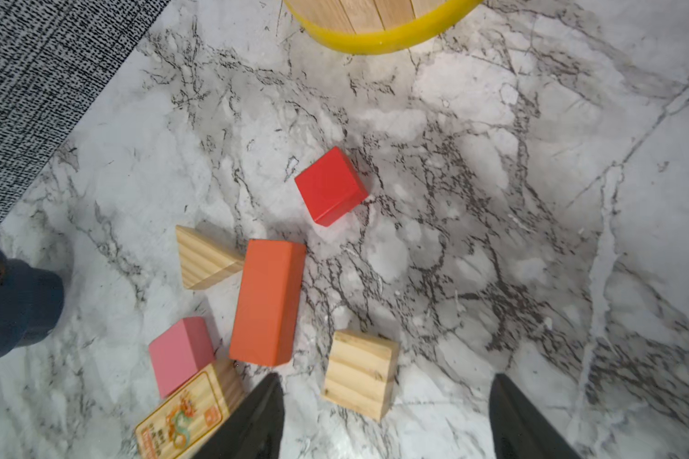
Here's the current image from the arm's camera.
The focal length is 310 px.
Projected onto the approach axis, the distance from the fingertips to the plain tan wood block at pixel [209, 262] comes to 0.09 m.
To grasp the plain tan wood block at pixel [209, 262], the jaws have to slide left.
